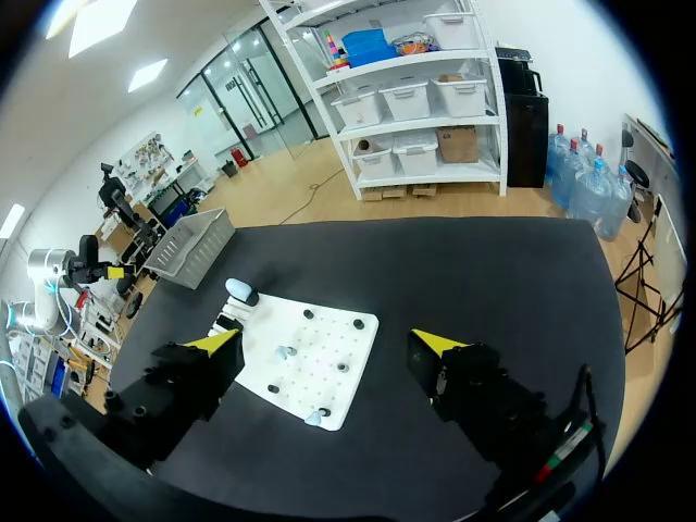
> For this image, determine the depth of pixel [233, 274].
Estimated at 1.6 feet.
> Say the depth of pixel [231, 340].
It's 0.3 feet away.
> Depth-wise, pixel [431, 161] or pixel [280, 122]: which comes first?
Pixel [431, 161], it seems.
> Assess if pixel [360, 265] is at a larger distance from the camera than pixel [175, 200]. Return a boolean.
False
